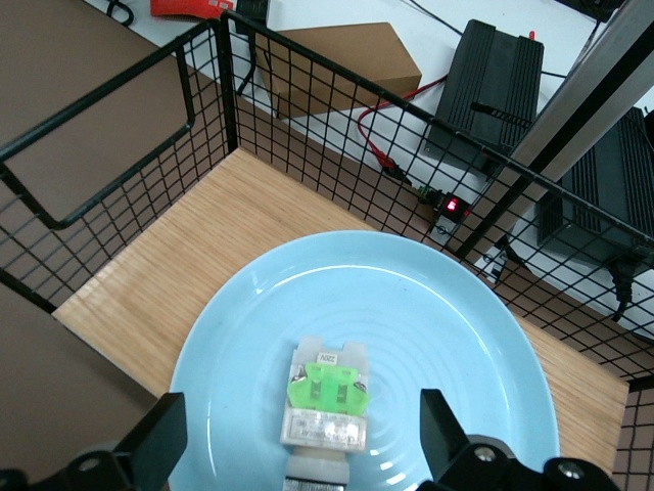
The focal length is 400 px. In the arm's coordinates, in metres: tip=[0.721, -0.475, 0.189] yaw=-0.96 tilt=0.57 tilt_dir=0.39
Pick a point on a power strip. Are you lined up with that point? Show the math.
Power strip: at (325, 401)
Where the gripper would land: (303, 401)
Gap right in the image ≈ 0.009 m
Gap up in the image ≈ 0.000 m
Image right, in the arm's axes = (cos(yaw), sin(yaw)) = (cos(-0.96), sin(-0.96)) = (0.574, -0.819)
Image up, in the arm's axes = (-sin(yaw), cos(yaw)) = (0.819, 0.574)
Move = gap right * image right + gap up * image up = 0.009 * (0.574, -0.819) + 0.000 * (0.819, 0.574) = (0.005, -0.007) m
Goal = tip + move = (0.721, -0.475) + (0.005, -0.007) = (0.726, -0.482) m
Length of the move = sqrt(0.005^2 + (-0.007)^2) = 0.009 m
Lined up (within 0.02 m)? 0.009 < 0.02, so yes
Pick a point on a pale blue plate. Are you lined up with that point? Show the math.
Pale blue plate: at (409, 307)
Where the gripper would land: (303, 401)
Gap right in the image ≈ 0.061 m
Gap up in the image ≈ 0.055 m
Image right, in the arm's axes = (cos(yaw), sin(yaw)) = (cos(-0.96), sin(-0.96)) = (0.574, -0.819)
Image up, in the arm's axes = (-sin(yaw), cos(yaw)) = (0.819, 0.574)
Move = gap right * image right + gap up * image up = 0.061 * (0.574, -0.819) + 0.055 * (0.819, 0.574) = (0.080, -0.018) m
Goal = tip + move = (0.721, -0.475) + (0.080, -0.018) = (0.801, -0.493) m
Length of the move = sqrt(0.080^2 + (-0.018)^2) = 0.082 m
Lined up (within 0.02 m)? 0.082 >= 0.02, so no
